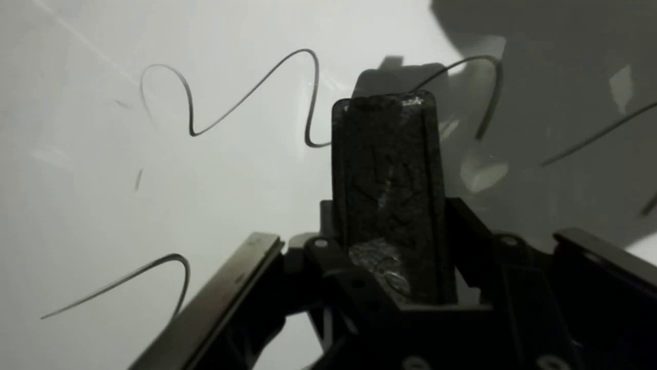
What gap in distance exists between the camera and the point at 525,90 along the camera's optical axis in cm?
19.0

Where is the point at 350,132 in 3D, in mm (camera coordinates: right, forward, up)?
(10, 169, 24)

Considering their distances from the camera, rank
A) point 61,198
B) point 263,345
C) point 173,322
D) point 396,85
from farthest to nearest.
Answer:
point 61,198, point 396,85, point 263,345, point 173,322

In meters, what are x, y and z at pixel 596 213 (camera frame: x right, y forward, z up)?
(0.119, 0.168, -0.013)

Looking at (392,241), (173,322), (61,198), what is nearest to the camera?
(173,322)

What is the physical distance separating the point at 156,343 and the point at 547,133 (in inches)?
7.28

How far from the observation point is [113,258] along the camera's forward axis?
239mm

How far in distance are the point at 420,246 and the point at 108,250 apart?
7.88 inches

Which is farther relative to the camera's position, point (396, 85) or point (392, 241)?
point (396, 85)

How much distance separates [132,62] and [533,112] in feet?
0.866

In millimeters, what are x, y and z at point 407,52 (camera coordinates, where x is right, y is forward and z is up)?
(45, 213, 75)

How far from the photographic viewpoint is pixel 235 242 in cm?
21.9

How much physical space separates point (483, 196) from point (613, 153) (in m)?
0.058

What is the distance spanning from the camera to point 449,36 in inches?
8.19

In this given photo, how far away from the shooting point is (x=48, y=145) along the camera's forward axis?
0.913ft

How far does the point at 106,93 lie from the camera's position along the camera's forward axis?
0.274 metres

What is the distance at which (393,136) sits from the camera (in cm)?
16.6

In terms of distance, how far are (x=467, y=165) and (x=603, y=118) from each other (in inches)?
2.49

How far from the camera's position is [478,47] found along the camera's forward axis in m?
0.202

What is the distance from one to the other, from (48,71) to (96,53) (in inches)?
1.88

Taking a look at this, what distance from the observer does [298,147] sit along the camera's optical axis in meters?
0.221

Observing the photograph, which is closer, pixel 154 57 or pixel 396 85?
pixel 396 85

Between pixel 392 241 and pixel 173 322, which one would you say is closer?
pixel 173 322
